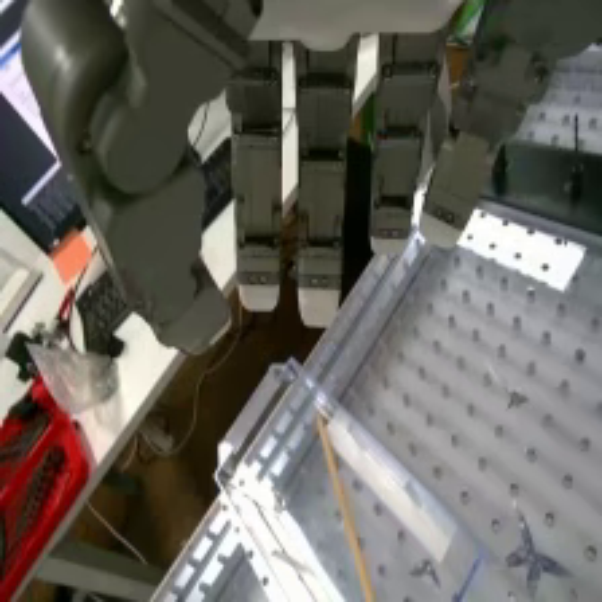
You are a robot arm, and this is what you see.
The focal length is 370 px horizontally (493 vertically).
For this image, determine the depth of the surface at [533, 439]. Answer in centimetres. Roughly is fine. 30 centimetres
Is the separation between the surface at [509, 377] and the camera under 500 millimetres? yes
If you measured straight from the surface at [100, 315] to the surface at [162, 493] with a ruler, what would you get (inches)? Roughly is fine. 35 inches
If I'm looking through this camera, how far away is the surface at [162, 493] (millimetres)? 1491 millimetres
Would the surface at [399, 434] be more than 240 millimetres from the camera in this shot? yes
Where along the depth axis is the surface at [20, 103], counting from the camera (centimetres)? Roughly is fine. 75 centimetres
